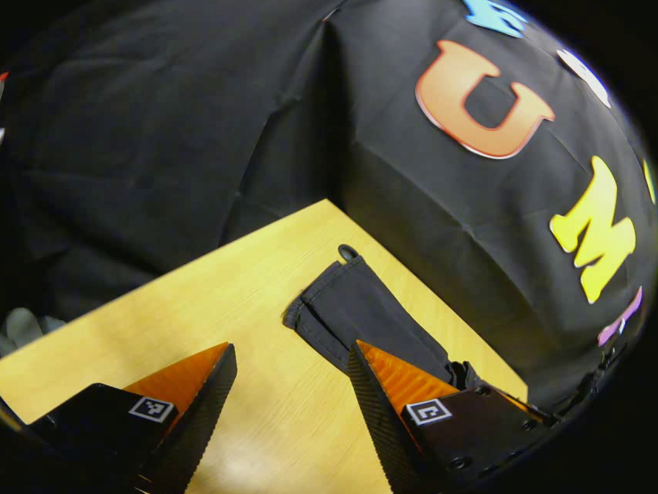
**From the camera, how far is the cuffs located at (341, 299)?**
33.3 cm

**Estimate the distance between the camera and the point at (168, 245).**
58.1 cm

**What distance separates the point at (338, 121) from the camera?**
47.1 cm

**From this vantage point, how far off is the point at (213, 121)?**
40.8 cm

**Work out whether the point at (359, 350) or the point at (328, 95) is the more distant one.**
the point at (328, 95)

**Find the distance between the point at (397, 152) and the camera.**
45.2 cm

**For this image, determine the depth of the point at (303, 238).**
42.1 cm

